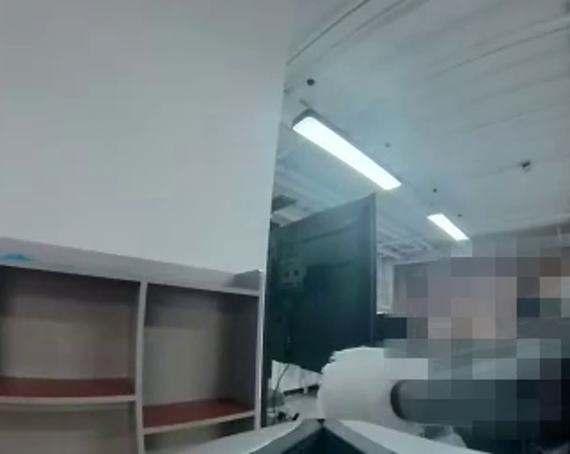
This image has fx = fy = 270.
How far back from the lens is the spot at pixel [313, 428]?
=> Roughly 0.08 m
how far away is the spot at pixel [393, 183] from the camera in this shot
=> Roughly 2.34 m
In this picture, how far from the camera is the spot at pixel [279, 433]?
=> Roughly 0.08 m
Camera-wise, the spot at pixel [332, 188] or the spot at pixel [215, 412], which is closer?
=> The spot at pixel [215, 412]
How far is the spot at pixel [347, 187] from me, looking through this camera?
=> Roughly 3.32 m
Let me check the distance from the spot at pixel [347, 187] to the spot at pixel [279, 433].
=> Roughly 3.38 m
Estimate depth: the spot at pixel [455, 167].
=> Roughly 2.65 m
